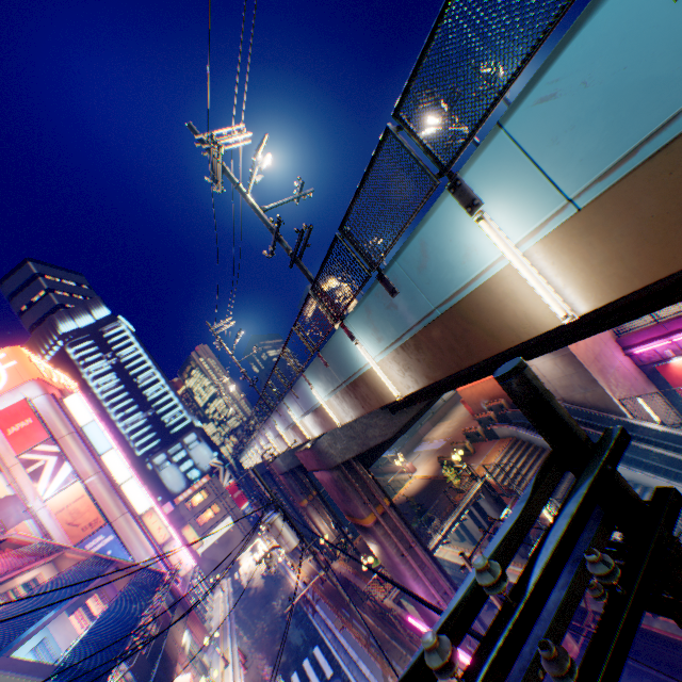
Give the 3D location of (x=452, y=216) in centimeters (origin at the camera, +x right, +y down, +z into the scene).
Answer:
(168, -187, 513)

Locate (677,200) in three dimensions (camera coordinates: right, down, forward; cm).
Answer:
(326, -136, 330)

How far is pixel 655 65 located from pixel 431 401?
18184 millimetres

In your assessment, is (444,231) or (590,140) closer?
(590,140)

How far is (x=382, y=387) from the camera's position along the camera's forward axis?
952cm

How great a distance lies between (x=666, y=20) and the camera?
278cm

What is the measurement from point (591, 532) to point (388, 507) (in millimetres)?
15367

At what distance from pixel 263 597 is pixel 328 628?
558 inches

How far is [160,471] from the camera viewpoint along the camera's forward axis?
255 feet

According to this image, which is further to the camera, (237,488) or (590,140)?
(237,488)

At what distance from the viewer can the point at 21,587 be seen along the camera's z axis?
2131 centimetres

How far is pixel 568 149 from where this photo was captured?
3688 mm

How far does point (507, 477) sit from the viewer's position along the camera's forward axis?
21.7m

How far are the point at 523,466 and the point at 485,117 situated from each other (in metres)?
23.4

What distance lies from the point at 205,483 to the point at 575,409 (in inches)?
2081

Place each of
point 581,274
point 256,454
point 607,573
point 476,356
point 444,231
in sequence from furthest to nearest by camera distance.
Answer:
point 256,454 > point 476,356 > point 444,231 > point 581,274 > point 607,573

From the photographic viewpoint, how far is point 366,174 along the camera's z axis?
5.80 meters

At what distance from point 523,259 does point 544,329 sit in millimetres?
1135

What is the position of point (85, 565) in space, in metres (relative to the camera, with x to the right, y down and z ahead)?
(-17.31, 15.21, 23.12)

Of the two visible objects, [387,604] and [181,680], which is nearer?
[387,604]

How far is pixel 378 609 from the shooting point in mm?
16422

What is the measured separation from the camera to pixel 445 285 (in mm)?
5902

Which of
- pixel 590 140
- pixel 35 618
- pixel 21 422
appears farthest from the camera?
pixel 21 422
